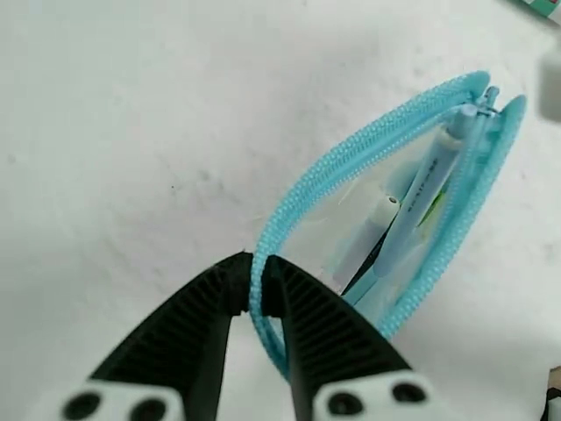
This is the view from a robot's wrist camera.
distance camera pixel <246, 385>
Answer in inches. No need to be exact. 12
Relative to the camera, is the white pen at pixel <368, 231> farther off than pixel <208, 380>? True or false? true
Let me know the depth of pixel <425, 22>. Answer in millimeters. 327
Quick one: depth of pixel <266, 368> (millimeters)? 295
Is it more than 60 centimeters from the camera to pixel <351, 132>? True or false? false
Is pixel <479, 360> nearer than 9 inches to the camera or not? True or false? false
